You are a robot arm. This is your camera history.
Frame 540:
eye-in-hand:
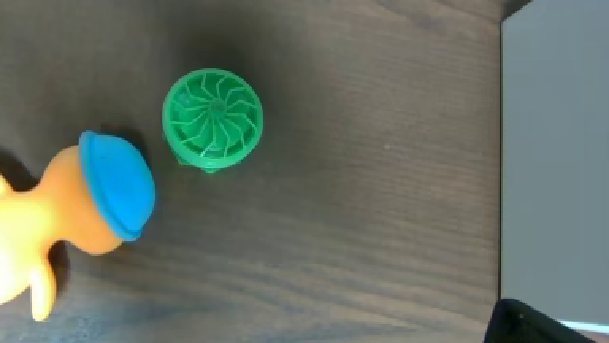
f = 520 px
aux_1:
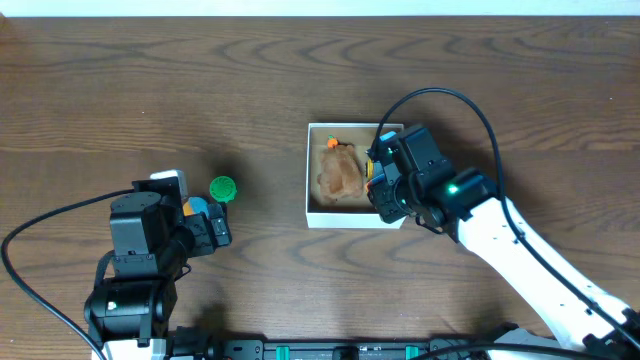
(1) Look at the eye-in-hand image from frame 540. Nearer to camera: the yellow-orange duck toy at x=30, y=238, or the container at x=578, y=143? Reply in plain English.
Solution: The yellow-orange duck toy.
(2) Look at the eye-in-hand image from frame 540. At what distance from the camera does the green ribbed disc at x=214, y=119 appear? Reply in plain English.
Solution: Close to 25.4 cm.
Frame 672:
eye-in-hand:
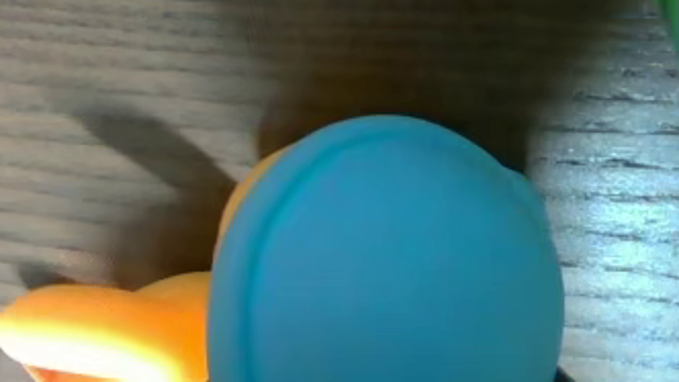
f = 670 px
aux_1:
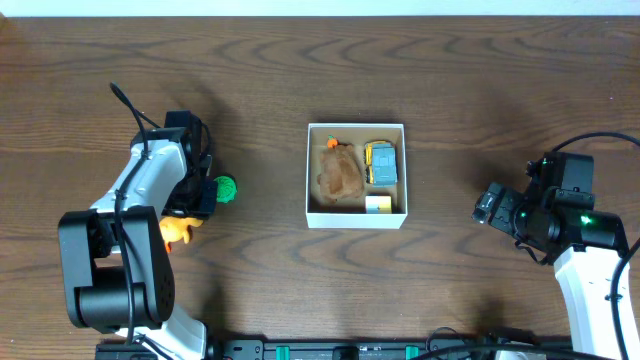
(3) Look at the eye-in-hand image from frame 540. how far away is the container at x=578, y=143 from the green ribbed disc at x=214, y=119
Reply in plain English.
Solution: It's about 17.9 cm.
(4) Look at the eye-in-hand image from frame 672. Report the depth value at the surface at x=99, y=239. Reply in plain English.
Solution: About 12.9 cm.
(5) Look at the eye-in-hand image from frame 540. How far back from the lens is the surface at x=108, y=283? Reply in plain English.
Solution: The depth is 24.9 cm.
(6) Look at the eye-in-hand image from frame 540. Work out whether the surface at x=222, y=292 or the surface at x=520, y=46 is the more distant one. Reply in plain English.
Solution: The surface at x=520, y=46, by depth.
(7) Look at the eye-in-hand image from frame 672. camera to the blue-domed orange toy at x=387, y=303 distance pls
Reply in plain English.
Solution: It's roughly 7.6 cm from the lens.
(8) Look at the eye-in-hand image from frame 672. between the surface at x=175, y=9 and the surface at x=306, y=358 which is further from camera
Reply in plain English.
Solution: The surface at x=175, y=9 is the more distant one.
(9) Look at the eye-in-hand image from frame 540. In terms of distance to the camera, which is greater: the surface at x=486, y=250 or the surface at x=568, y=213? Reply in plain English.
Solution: The surface at x=486, y=250 is further.
